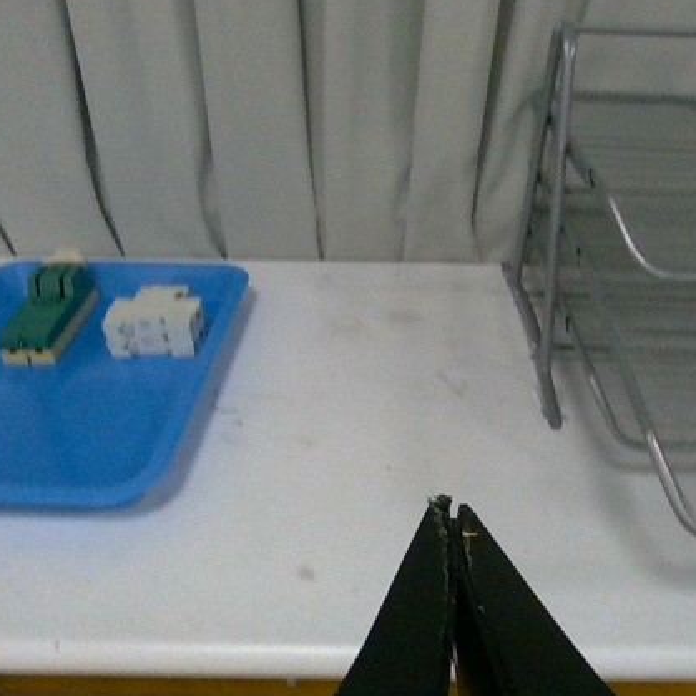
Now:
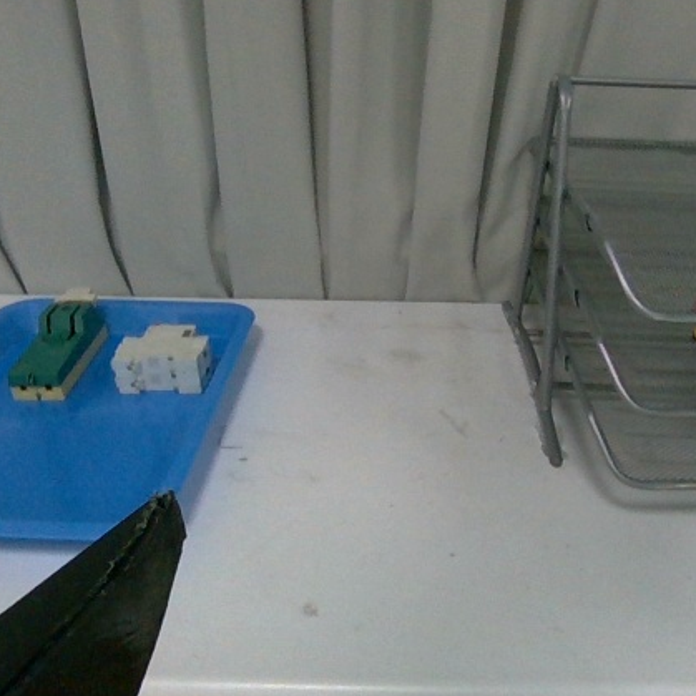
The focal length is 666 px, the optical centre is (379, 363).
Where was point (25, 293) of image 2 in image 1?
[13, 255]
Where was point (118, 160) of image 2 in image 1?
[106, 116]
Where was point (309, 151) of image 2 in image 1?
[303, 107]
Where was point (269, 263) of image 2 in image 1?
[264, 223]
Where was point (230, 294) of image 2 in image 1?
[223, 255]
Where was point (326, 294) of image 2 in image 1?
[321, 255]
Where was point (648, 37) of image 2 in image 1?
out of view
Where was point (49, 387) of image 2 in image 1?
[39, 350]
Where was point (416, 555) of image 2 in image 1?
[413, 518]
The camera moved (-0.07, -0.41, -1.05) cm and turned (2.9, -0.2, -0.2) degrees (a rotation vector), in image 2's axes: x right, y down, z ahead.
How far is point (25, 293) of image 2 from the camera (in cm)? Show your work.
Match in image 1: (13, 255)
Lens distortion: small
Corrected for the turn = (13, 255) rotated by (-2.9, 0.2, 0.2) degrees = (19, 288)
Parallax in x = 19 - 25 = -6 px, too small to triangulate
Depth ≈ 74.4 cm
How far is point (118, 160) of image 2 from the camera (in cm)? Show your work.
Match in image 1: (106, 116)
Lens distortion: small
Corrected for the turn = (106, 116) rotated by (-2.9, 0.2, 0.2) degrees = (114, 153)
Parallax in y = 153 - 160 = -7 px, too small to triangulate
Depth ≈ 64.8 cm
